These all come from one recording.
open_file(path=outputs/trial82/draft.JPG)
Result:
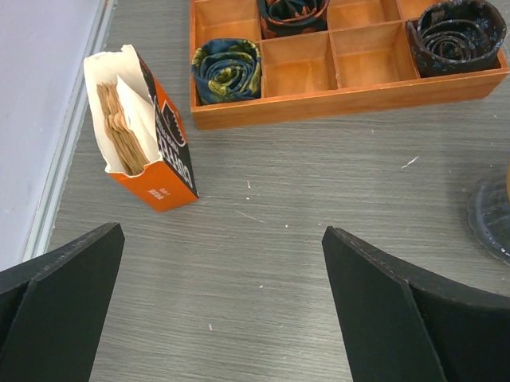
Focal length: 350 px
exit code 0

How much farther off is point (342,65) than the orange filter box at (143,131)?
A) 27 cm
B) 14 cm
B
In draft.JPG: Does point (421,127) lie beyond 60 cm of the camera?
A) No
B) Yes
A
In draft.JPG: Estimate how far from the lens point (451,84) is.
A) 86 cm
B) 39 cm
B
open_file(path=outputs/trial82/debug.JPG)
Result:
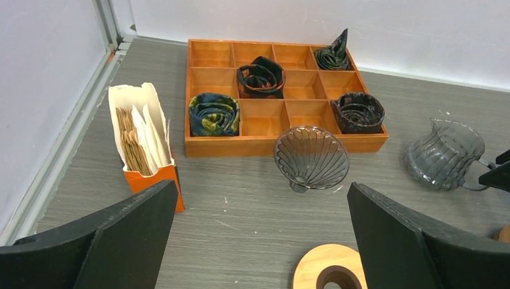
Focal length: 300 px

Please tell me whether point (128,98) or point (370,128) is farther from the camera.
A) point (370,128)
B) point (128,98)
A
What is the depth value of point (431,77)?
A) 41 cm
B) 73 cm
B
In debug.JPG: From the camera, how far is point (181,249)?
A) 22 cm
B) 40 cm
B
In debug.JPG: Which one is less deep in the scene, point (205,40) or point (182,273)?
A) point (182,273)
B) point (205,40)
A
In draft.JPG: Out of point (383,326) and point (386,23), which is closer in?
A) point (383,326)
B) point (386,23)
A
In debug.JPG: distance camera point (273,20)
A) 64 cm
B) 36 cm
A
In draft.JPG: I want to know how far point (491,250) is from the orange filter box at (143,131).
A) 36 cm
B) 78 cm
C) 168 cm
A
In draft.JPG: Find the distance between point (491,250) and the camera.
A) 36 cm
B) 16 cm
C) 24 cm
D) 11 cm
A
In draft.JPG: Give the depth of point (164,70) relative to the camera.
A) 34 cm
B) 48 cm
B
